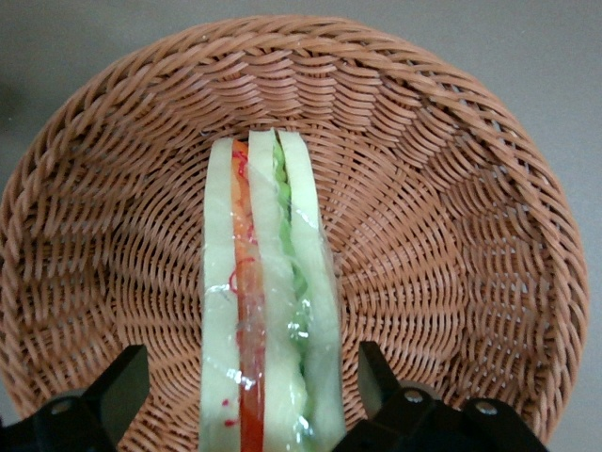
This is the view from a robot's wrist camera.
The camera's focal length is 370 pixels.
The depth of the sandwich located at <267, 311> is 13.0 cm.
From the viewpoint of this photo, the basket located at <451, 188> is 19.4 cm away.
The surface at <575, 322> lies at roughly 17.1 cm from the camera.
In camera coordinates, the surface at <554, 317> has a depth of 17.1 cm.
